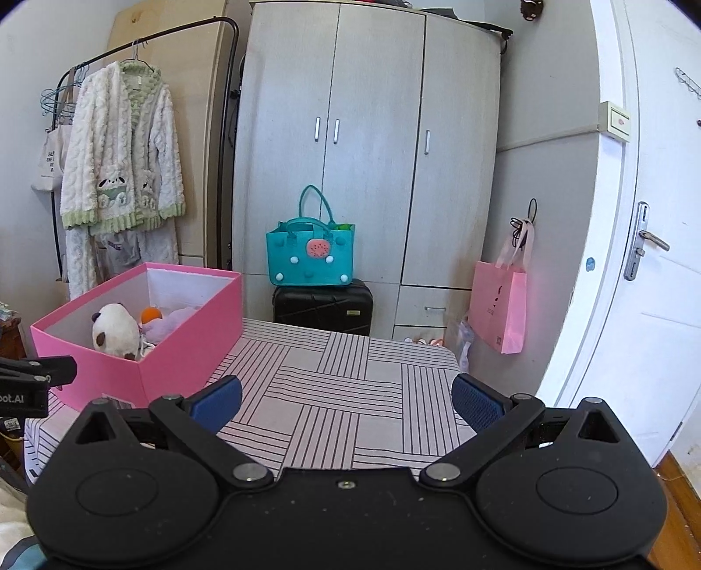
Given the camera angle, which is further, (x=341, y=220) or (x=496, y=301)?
(x=341, y=220)

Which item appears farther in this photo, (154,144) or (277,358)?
(154,144)

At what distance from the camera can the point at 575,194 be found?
2.214ft

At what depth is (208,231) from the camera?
135.6cm

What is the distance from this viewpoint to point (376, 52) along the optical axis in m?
0.981

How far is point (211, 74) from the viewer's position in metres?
1.061

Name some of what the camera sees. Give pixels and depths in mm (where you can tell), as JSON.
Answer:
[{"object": "black suitcase", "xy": [323, 307], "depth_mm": 1120}, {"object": "white door", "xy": [648, 262]}, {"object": "teal tote bag", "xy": [309, 254], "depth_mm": 1083}, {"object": "grey wardrobe", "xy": [373, 153], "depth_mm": 1143}, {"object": "pink paper bag", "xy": [500, 307], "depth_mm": 979}]

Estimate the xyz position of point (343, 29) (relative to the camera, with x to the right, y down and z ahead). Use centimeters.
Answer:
(-1.0, -107.2, 93.6)

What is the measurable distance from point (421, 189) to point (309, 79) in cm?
61.7

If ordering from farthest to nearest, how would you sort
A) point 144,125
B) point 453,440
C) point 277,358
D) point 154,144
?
point 154,144, point 144,125, point 277,358, point 453,440

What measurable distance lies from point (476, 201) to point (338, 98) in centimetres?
68.3

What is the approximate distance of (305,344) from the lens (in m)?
0.536

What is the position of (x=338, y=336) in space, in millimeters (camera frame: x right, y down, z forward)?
(-12, 55, 578)

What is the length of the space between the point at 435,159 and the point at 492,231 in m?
0.378

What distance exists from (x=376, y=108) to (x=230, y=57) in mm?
744

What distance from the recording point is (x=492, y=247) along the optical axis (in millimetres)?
1231

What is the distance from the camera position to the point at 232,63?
1.131 meters

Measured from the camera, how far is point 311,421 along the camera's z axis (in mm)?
371
